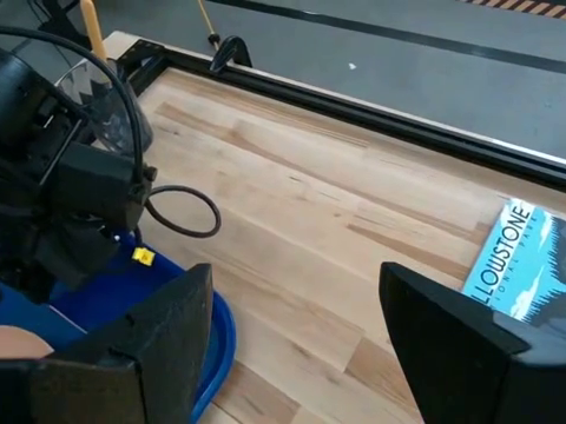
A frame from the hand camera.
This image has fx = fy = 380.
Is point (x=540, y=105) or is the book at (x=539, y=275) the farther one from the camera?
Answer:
point (x=540, y=105)
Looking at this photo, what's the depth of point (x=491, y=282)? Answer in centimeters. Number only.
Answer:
37.0
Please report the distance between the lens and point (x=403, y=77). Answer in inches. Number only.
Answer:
72.2
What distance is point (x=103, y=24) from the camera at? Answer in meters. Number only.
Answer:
2.594
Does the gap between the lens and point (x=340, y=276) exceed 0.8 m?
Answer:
No.
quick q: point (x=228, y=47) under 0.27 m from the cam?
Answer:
No.
